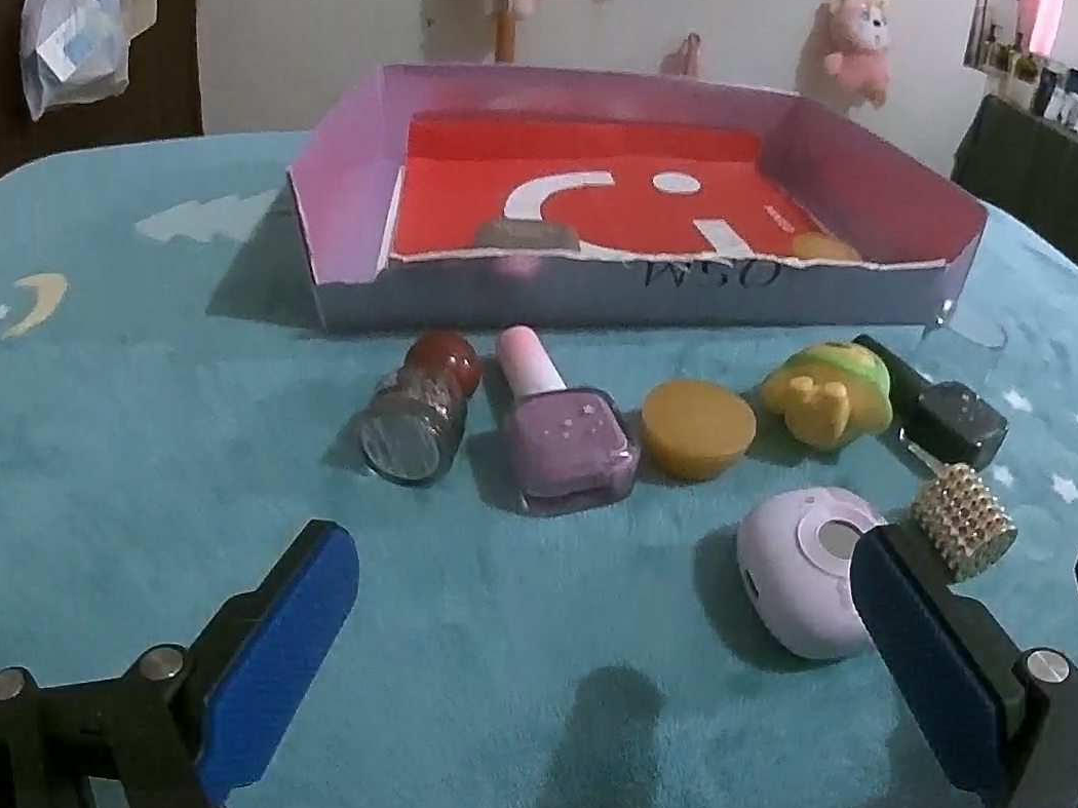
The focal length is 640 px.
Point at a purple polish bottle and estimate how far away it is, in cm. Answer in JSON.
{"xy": [574, 455], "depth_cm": 17.8}
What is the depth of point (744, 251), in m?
0.341
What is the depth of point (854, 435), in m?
0.207
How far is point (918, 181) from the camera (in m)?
0.324
